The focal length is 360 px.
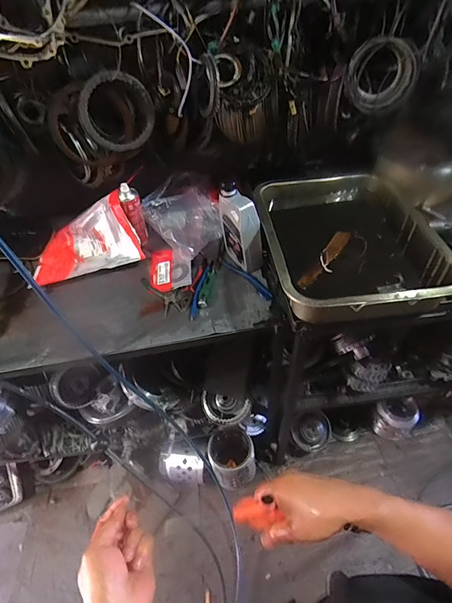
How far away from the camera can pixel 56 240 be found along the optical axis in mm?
1117

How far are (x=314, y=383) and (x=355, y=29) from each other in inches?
35.38

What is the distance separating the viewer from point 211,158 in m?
1.046

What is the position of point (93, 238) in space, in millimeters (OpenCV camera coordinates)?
(-394, -186, 1077)

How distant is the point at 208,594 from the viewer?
1165mm

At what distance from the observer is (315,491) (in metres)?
0.437

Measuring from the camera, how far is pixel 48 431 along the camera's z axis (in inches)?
46.72

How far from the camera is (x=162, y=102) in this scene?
0.896 metres

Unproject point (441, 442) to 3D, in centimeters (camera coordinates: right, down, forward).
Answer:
(81.4, 53.2, 136.9)

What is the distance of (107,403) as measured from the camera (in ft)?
3.470

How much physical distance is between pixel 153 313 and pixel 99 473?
87.0 centimetres

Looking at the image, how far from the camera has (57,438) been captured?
3.913ft

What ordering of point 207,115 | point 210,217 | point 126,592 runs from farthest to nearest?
point 210,217, point 207,115, point 126,592

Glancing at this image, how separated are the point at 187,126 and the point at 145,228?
0.304 meters

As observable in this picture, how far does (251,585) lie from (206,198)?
4.126ft

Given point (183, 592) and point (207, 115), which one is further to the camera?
point (183, 592)

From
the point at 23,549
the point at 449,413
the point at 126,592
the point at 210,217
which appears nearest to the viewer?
the point at 126,592

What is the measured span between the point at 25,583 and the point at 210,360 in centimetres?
101.3

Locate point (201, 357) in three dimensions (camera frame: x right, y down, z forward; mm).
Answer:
(-71, 162, 1042)

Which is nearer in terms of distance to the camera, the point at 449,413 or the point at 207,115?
the point at 207,115

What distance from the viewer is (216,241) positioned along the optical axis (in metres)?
1.061

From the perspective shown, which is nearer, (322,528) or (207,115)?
(322,528)

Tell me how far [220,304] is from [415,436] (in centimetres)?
110.9
